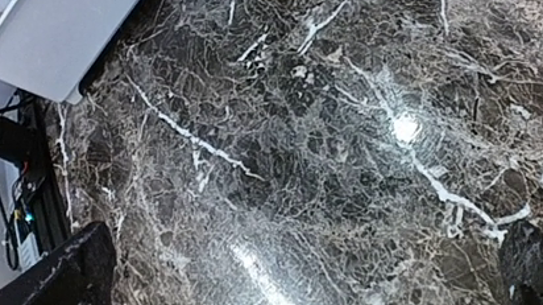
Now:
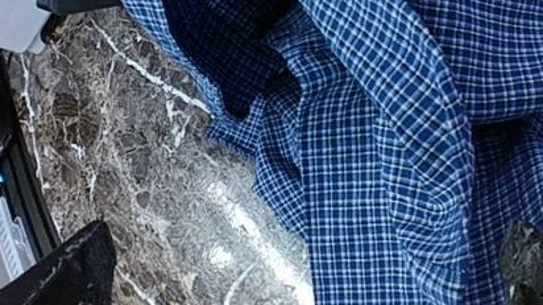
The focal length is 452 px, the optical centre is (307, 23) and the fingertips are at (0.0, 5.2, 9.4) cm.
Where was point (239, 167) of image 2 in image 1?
[255, 210]
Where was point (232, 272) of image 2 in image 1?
out of view
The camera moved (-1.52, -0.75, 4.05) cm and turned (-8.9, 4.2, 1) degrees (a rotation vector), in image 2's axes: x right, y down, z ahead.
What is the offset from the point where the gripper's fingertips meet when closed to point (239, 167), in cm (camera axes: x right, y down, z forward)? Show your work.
In image 1: (255, 210)
Lens distortion: too large to triangulate
Estimated depth ≈ 31.6 cm
Right of the camera ≈ -4.9 cm
Down from the camera ≈ 10.5 cm
From the fingertips = (right, down, depth) - fingertips = (-4.9, 10.5, 31.6) - (0.0, 5.2, 9.4) = (-4.9, 5.3, 22.2) cm
Would closing now pinch that exact spot? no
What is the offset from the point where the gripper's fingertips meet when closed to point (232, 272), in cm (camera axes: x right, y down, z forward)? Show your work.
In image 1: out of view, so can't triangulate
Estimated depth ≈ 28.4 cm
Right of the camera ≈ -5.3 cm
Down from the camera ≈ 17.6 cm
From the fingertips = (right, down, depth) - fingertips = (-5.3, 17.6, 28.4) - (0.0, 5.2, 9.4) = (-5.3, 12.4, 19.0) cm
Would closing now pinch that exact spot? no
